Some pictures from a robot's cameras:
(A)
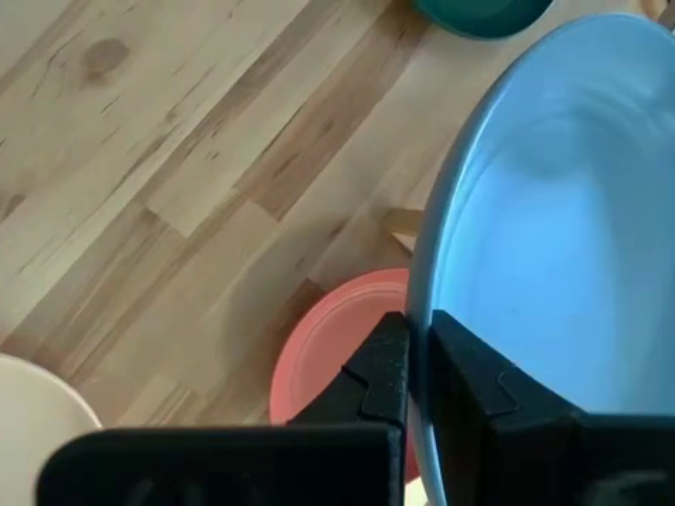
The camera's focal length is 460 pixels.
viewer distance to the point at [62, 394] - 30.8 centimetres
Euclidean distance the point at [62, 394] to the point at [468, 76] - 39.6 centimetres
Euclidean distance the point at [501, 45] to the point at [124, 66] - 31.2 centimetres
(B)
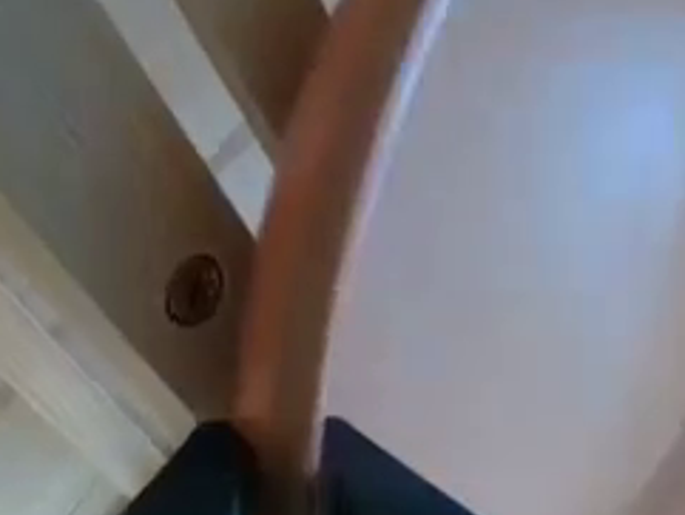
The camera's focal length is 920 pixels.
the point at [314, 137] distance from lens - 9.7 centimetres
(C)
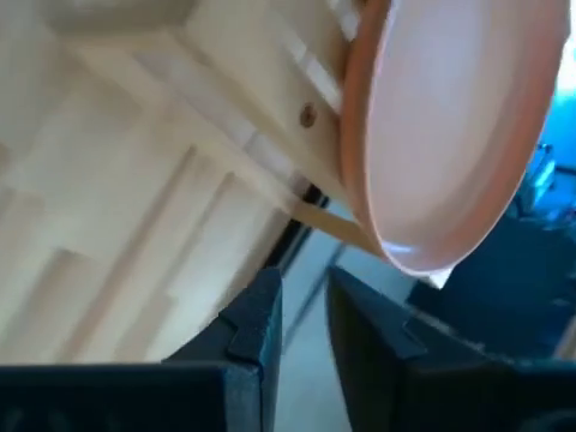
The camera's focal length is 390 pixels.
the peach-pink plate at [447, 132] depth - 22.0 centimetres
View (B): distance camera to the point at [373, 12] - 9.7 centimetres
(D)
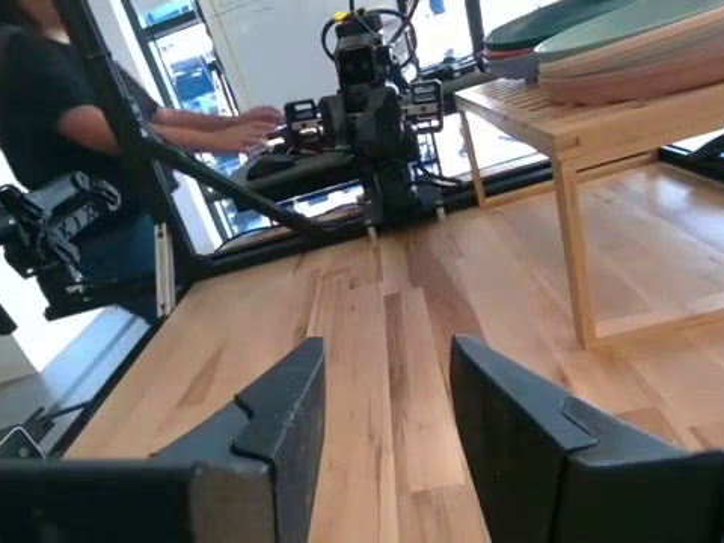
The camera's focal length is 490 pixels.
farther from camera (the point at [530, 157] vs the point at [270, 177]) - The point at [270, 177]
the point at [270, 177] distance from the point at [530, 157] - 58.8 centimetres
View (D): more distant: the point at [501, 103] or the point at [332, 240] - The point at [332, 240]
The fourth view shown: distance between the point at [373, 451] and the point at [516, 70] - 41.6 centimetres
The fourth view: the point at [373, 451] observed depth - 34.6 centimetres
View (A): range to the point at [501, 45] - 40.4 centimetres
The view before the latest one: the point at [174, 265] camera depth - 33.1 centimetres
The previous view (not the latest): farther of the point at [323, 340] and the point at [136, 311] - The point at [323, 340]
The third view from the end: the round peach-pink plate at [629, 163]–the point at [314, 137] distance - 9.2 centimetres
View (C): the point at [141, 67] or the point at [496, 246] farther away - The point at [496, 246]
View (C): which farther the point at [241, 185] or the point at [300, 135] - The point at [241, 185]
